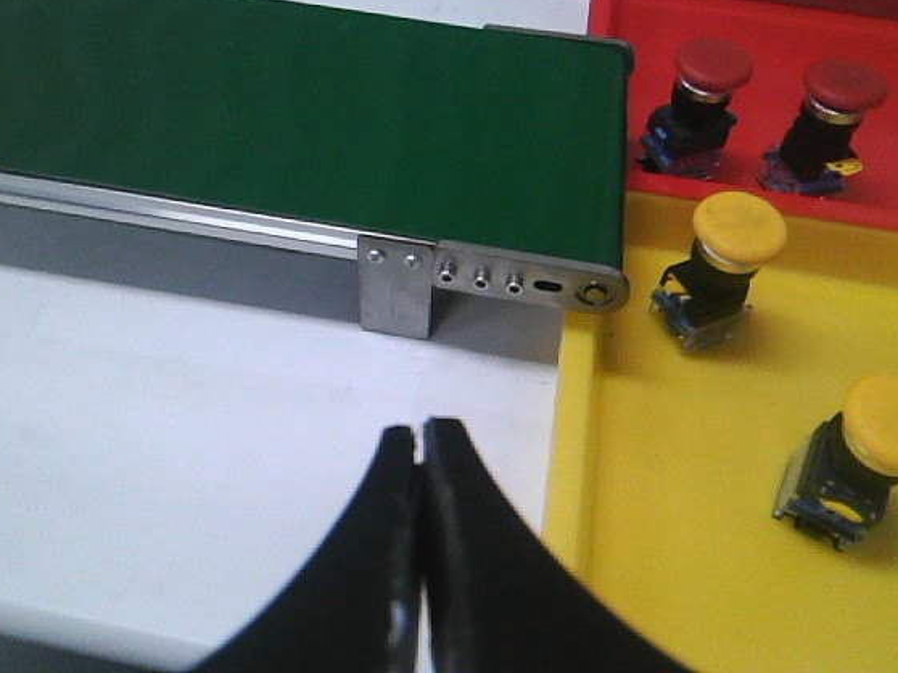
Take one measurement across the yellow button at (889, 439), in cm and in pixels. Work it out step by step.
Physical size ≈ 3.5 cm
Edges: (889, 375), (889, 474)
Apparent size = 474 - 375 = 99 px
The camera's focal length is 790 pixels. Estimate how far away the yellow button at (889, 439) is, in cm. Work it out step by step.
Distance from the camera = focal length · physical size / apparent size = 790 · 3.5 / 99 = 27.9 cm
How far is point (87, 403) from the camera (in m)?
0.354
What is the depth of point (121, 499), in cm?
32.7
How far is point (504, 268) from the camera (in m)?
0.324
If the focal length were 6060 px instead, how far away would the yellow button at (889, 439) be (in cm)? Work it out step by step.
Distance from the camera = focal length · physical size / apparent size = 6060 · 3.5 / 99 = 214.2 cm
